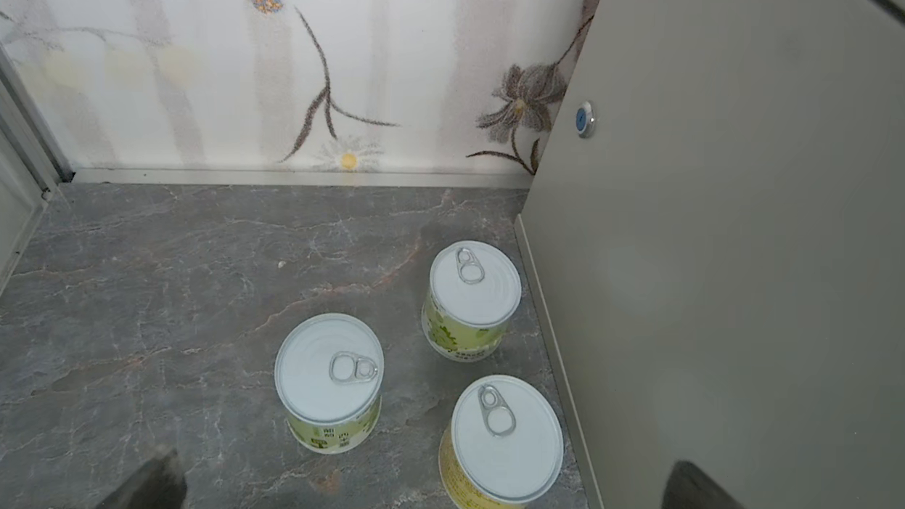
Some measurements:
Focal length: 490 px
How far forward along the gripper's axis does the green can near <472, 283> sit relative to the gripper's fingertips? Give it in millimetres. roughly 263 mm
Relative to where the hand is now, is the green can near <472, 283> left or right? right
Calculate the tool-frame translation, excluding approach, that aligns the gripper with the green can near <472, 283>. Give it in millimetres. right: 48 mm, then down: 145 mm
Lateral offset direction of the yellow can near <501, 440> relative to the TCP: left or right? right
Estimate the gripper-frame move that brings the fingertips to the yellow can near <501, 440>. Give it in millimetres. right: 58 mm, then down: 187 mm, then forward: 158 mm
